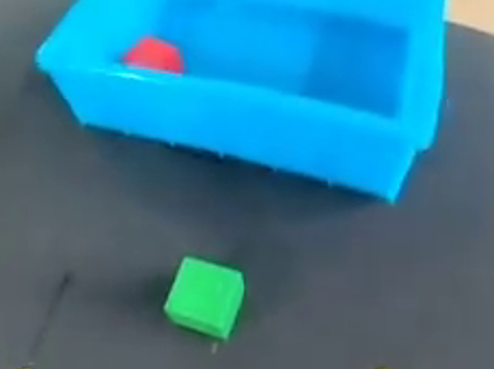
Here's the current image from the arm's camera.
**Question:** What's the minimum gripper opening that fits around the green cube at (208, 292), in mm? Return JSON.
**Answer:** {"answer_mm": 32}

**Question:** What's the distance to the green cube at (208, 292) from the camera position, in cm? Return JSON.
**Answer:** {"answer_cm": 21.9}

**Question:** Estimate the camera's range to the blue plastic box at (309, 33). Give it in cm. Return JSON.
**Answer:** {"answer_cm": 31.9}

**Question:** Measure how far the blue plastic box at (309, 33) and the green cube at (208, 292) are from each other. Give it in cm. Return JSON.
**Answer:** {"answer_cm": 21.6}

